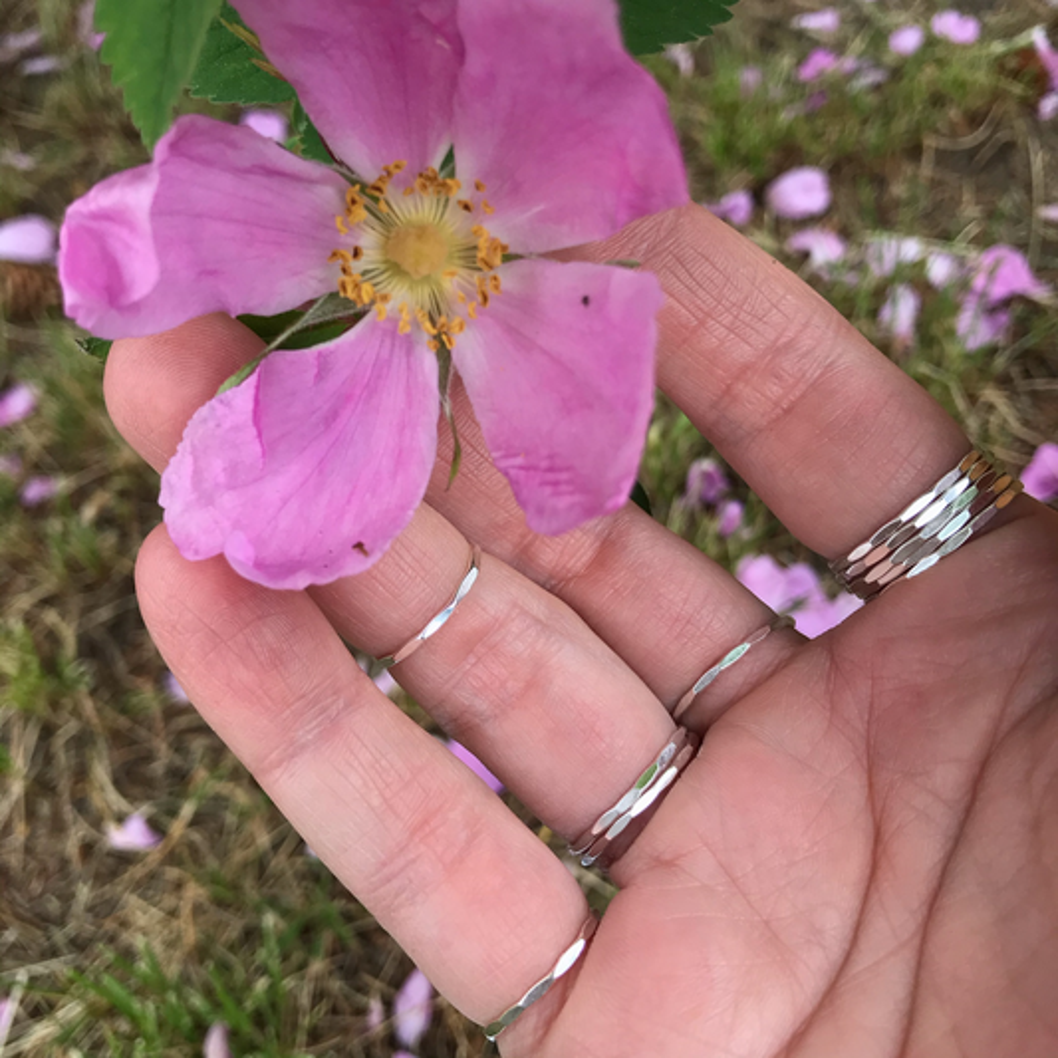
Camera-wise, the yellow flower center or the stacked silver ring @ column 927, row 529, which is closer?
the yellow flower center
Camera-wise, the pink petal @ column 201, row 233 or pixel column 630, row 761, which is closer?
the pink petal @ column 201, row 233
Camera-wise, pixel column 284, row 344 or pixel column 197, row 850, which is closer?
pixel column 284, row 344
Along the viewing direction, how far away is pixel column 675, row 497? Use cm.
22.9 cm
